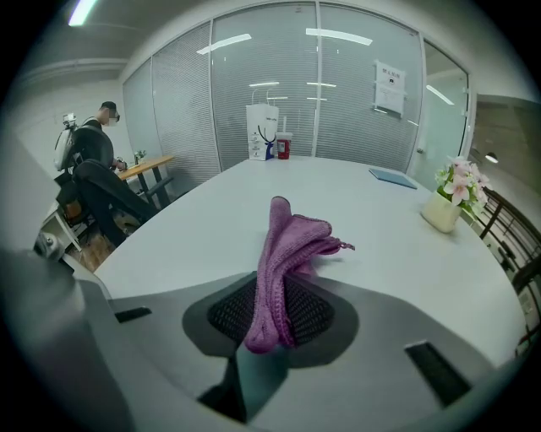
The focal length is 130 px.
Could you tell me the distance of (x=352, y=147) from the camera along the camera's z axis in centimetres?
110.7

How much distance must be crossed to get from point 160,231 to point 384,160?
1786 millimetres

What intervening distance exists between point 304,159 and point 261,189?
0.462 m

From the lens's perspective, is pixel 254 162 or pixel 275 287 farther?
pixel 254 162

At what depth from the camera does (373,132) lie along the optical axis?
0.968 metres

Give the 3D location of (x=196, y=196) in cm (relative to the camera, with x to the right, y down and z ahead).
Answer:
(-20.2, -4.2, 31.3)

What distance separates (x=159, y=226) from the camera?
0.208 meters

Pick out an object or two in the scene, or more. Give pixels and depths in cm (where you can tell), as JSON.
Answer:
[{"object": "glass wall", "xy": [338, 102]}, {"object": "cloth", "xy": [292, 245], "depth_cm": 10.3}, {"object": "paper sign", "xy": [390, 83]}]

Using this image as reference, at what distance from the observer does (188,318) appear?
0.045 m

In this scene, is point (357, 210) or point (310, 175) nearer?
point (357, 210)

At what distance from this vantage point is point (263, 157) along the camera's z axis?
0.649 m

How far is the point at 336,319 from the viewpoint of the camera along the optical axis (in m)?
0.043

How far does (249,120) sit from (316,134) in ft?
2.853

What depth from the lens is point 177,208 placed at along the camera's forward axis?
263 mm

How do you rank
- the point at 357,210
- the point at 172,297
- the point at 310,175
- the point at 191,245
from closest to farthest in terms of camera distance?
1. the point at 172,297
2. the point at 191,245
3. the point at 357,210
4. the point at 310,175

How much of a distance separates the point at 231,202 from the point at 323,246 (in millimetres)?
223

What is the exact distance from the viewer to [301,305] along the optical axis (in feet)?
0.240

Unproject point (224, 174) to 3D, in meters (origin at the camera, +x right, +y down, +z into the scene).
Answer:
(-0.184, -0.146, 0.467)
